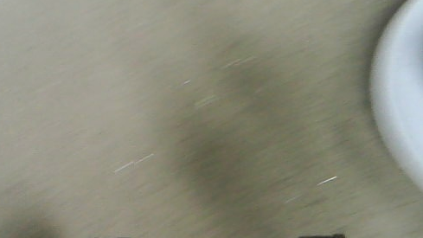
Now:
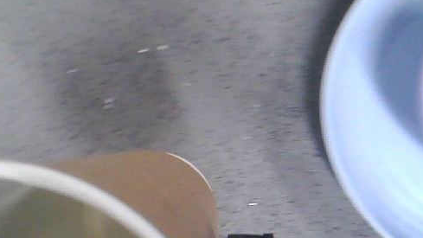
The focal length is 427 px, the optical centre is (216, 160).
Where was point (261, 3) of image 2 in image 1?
[355, 12]
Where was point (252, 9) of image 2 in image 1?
[346, 17]
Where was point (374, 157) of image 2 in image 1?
out of view
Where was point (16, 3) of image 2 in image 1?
[164, 21]
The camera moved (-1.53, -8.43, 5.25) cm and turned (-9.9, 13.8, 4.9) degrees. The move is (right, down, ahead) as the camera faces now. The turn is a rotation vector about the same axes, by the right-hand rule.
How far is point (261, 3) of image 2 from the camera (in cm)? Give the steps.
Match in image 1: (355, 12)
Lens distortion: small
With the camera's turn undone = (355, 12) rotated by (9.9, -13.8, -4.9) degrees = (237, -75)
Shift in y = -75 - 3 = -78 px
Pixels from centre = -75 - 160 = -235 px
Depth = (focal length · move down - pixels from centre · move ahead) / shift = (427 · (-8.43) - (-235) · 5.25) / (-78) = (-3599.61 - (-1233.75)) / (-78) = -2365.86 / (-78) = 30.3 cm
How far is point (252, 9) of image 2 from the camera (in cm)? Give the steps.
Match in image 1: (346, 17)
Lens distortion: small
With the camera's turn undone = (346, 17) rotated by (9.9, -13.8, -4.9) degrees = (229, -70)
Shift in y = -70 - 9 = -79 px
Pixels from centre = -70 - 160 = -230 px
Depth = (focal length · move down - pixels from centre · move ahead) / shift = (427 · (-8.43) - (-230) · 5.25) / (-79) = (-3599.61 - (-1207.5)) / (-79) = -2392.11 / (-79) = 30.3 cm
